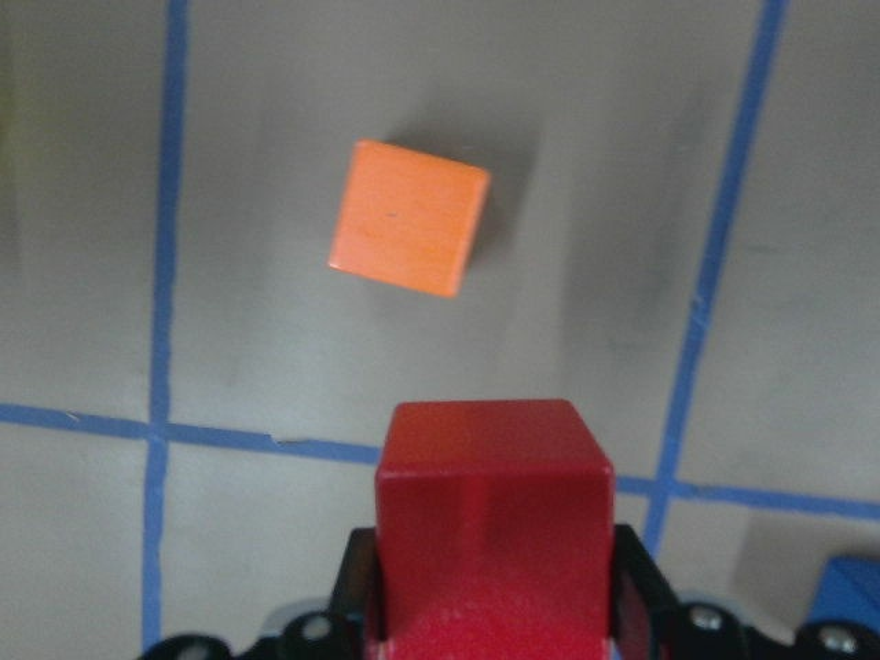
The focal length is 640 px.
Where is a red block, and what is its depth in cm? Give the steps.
Position in the image: (497, 488)
Edge pixels: (377, 530), (612, 530)
Size in pixels = 612 − 377 = 235 px
Physical size ≈ 4.9 cm
Depth = focal length × physical size ÷ size in pixels = 640 × 4.9 ÷ 235 = 13.3 cm
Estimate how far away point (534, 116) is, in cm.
27.1
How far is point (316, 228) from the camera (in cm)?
28.5
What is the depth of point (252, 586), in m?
0.33
